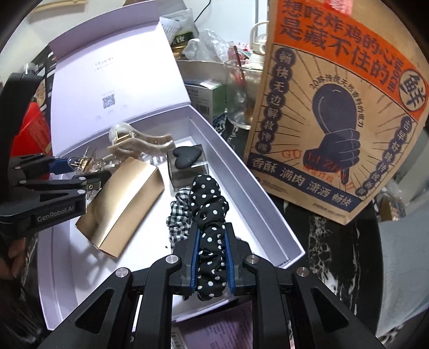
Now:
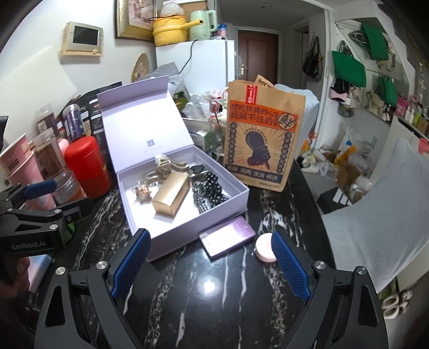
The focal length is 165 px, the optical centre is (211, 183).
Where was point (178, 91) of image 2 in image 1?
[184, 31]
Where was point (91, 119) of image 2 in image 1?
[47, 77]
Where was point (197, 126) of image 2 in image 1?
[202, 73]
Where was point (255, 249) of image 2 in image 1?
out of view
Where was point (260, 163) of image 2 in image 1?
[332, 168]
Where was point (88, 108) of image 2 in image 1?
[46, 64]
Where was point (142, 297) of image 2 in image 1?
out of view
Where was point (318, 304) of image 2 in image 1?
on the gripper
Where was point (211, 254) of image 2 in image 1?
out of view
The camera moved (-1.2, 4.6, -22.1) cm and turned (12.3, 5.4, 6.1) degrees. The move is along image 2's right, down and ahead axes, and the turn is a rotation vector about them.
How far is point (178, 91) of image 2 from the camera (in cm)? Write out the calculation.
Match in image 1: (184, 31)
Lens distortion: too large to triangulate
Estimated depth: about 59.9 cm
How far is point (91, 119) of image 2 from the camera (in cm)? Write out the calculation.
Match in image 1: (47, 77)
Lens distortion: too large to triangulate
Estimated depth: about 37.6 cm
